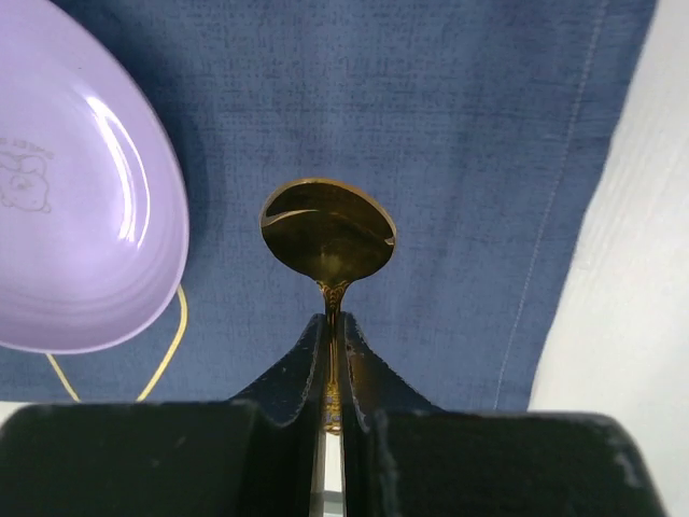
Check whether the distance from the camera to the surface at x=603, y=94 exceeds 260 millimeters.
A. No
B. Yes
A
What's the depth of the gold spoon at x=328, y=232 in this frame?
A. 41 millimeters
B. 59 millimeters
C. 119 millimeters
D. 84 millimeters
C
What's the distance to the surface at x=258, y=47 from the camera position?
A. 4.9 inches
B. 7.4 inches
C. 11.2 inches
B
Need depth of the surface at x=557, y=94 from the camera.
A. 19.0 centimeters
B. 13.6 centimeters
A
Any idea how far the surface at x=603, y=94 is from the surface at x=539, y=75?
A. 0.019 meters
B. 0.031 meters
B
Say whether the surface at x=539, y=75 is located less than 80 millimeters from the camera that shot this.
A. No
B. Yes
A
